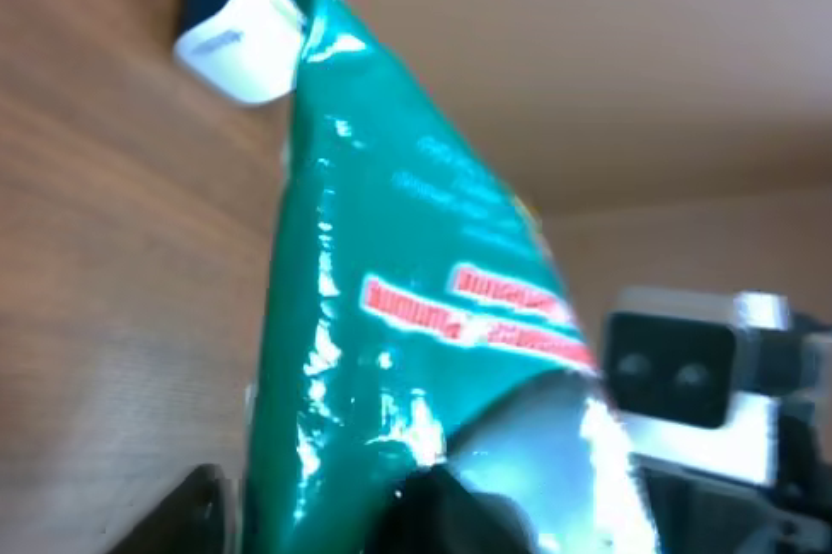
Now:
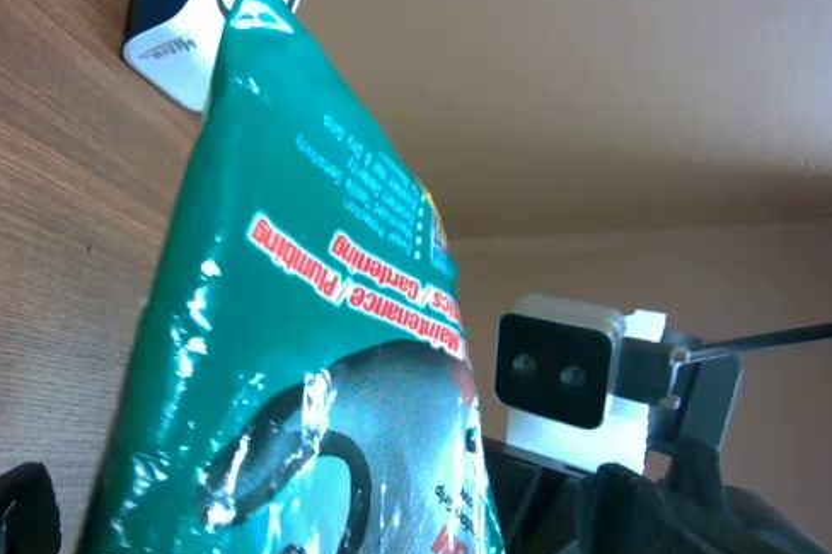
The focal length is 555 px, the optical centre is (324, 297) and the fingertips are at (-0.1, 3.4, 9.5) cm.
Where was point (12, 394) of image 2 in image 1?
[89, 389]
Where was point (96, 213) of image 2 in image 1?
[156, 213]
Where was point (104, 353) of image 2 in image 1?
[174, 347]
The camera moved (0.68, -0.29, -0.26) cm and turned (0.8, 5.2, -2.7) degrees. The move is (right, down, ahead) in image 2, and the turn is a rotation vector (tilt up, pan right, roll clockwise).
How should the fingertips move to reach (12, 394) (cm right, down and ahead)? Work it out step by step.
Match in image 1: (89, 389)
Lens distortion: small, but the point shifts too little to triangulate reliably
Depth ≈ 26.0 cm
Right of the camera ≈ -14.8 cm
Down from the camera ≈ 4.6 cm
From the fingertips = (right, down, depth) - fingertips = (-14.8, 4.6, 26.0) - (-0.1, 3.4, 9.5) = (-14.7, 1.2, 16.5) cm
Between the fingers? no
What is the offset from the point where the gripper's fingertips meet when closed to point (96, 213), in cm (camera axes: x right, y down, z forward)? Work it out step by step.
Match in image 1: (156, 213)
Lens distortion: small
With the camera's turn undone = (156, 213) rotated by (-0.8, -5.2, 2.7) degrees = (104, 209)
Parallax in x = 104 - 96 = 8 px, too small to triangulate
Depth ≈ 31.1 cm
Right of the camera = (x - centre x) · depth / focal length = (96 - 324) · 31.1 / 555 = -12.8 cm
Down from the camera = (y - centre y) · depth / focal length = (213 - 297) · 31.1 / 555 = -4.7 cm
From the fingertips = (right, down, depth) - fingertips = (-12.8, -4.7, 31.1) - (-0.1, 3.4, 9.5) = (-12.7, -8.1, 21.6) cm
Between the fingers? no
